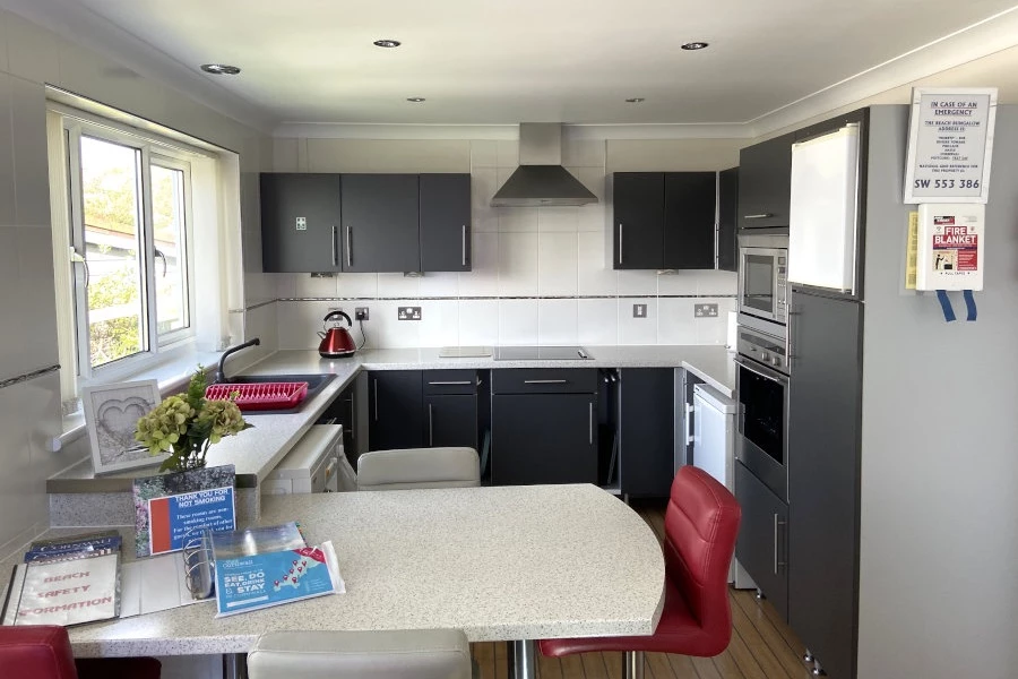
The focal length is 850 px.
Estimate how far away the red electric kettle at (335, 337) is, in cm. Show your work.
Endpoints: (337, 309), (337, 358)
Real size ≈ 28.3 cm
Size in pixels = 358 − 309 = 49 px
Depth = focal length × real size / size in pixels = 850 × 28.3 / 49 = 490.9 cm
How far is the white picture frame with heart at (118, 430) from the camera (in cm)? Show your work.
Endpoints: (117, 382), (130, 469)
Real size ≈ 26.5 cm
Size in pixels = √((130 − 117)² + (469 − 382)²) = 88 px
Depth = focal length × real size / size in pixels = 850 × 26.5 / 88 = 256.0 cm
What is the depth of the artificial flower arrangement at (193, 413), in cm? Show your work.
Endpoints: (160, 468), (236, 402)
Real size ≈ 25.8 cm
Size in pixels = √((236 − 160)² + (468 − 402)²) = 101 px
Depth = focal length × real size / size in pixels = 850 × 25.8 / 101 = 217.1 cm
